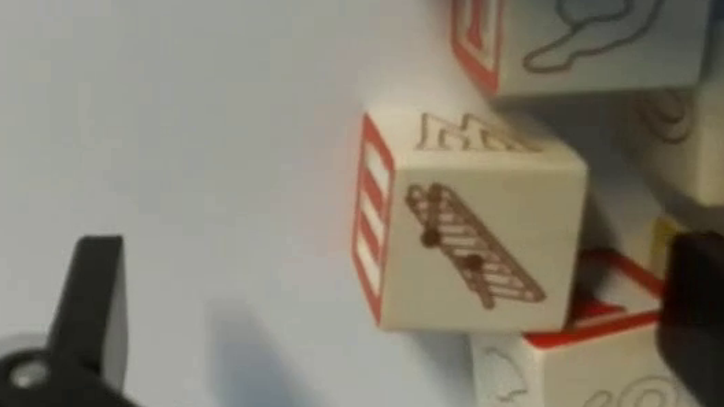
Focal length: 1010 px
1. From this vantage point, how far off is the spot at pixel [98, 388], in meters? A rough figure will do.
0.11 meters.
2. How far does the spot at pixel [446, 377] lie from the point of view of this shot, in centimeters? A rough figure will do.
Estimated at 21 centimeters.
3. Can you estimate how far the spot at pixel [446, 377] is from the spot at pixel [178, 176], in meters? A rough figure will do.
About 0.07 meters, straight-line.
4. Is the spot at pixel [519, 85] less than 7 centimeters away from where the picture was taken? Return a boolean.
false
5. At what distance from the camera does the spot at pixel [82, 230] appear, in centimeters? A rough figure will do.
Approximately 18 centimeters.
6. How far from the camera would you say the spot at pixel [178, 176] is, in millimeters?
181 millimeters.
